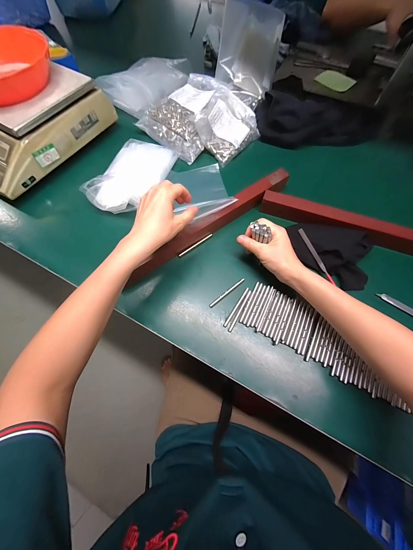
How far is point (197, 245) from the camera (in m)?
0.40
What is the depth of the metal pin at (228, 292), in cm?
35.6
